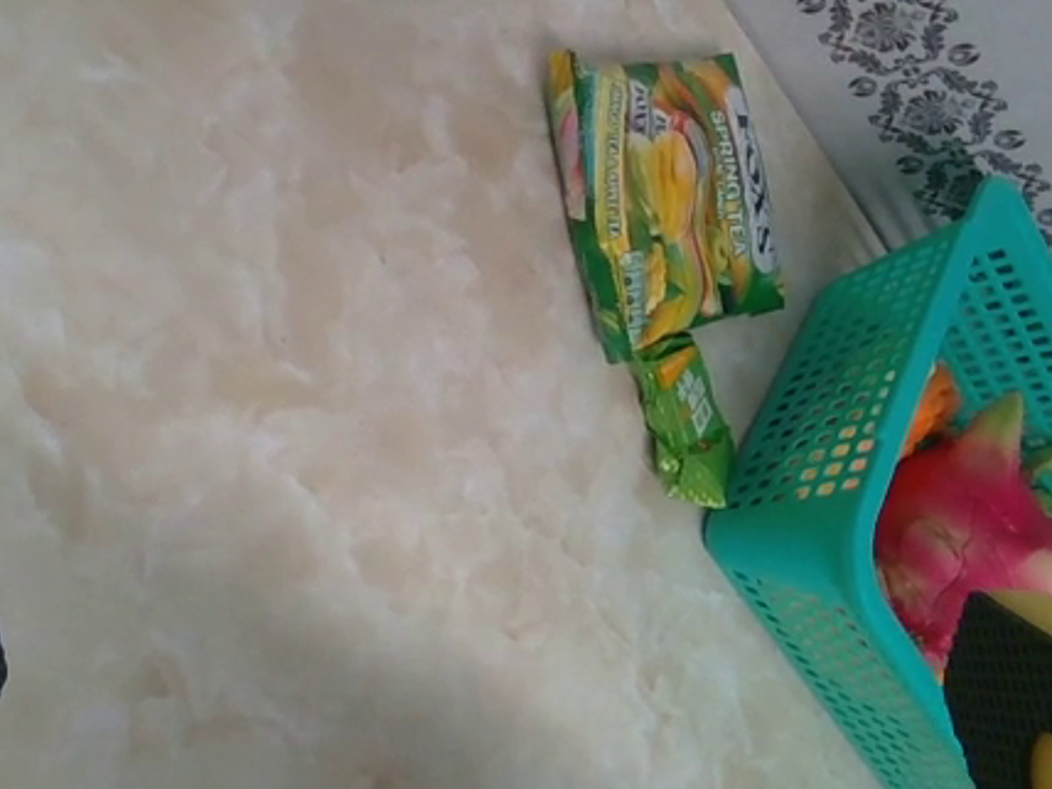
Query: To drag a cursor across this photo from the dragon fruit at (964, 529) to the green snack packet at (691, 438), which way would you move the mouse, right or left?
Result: left
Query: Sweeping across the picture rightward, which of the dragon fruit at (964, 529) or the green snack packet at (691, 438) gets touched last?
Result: the dragon fruit
